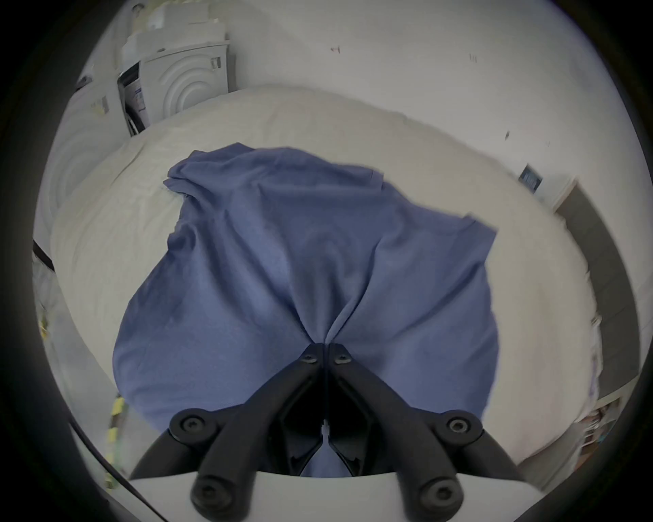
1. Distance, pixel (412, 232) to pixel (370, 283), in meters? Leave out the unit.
0.095
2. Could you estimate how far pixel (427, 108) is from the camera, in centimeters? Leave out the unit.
67.8
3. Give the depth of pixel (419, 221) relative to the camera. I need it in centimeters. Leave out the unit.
23.8
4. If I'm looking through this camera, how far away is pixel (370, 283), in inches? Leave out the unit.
7.2
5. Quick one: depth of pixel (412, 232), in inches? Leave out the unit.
8.8
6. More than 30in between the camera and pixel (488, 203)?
no
